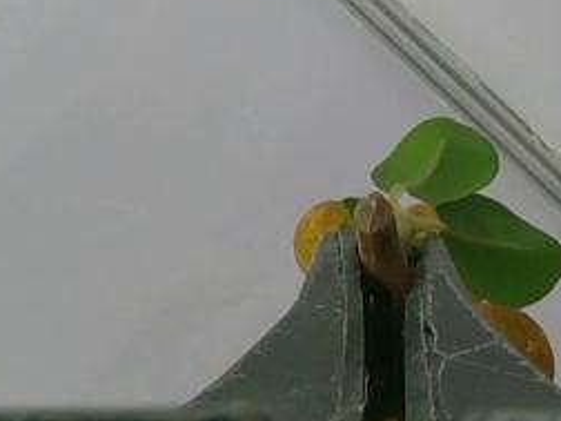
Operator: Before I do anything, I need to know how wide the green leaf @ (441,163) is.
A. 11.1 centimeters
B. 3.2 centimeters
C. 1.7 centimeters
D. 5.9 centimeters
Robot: C
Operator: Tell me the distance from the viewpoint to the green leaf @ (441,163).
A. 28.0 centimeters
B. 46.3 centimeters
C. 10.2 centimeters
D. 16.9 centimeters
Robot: D
